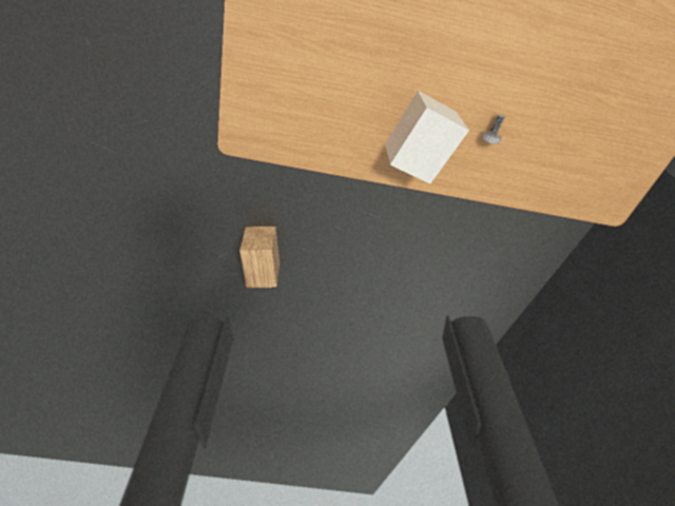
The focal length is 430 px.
dist the spot at pixel x=541, y=396 to the bolt near x=493, y=133:
26.7 inches.
the block near x=425, y=137 depth value:
15.7 inches.
which nearer the bolt near x=493, y=133 vs the spot at pixel x=132, y=308:
The bolt near x=493, y=133.
the spot at pixel x=655, y=8 depth from viewpoint:
15.0 inches.
